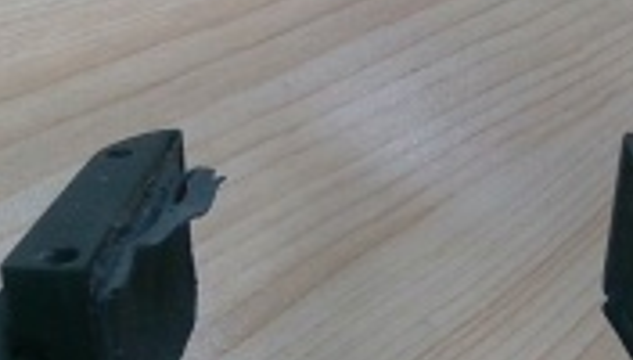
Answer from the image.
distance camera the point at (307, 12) 22.2 cm
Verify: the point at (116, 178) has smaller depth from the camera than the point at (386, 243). yes
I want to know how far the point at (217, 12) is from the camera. 21.3 cm
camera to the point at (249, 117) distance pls 19.5 cm
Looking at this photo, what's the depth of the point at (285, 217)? 18.1 cm
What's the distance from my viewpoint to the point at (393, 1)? 23.6 cm
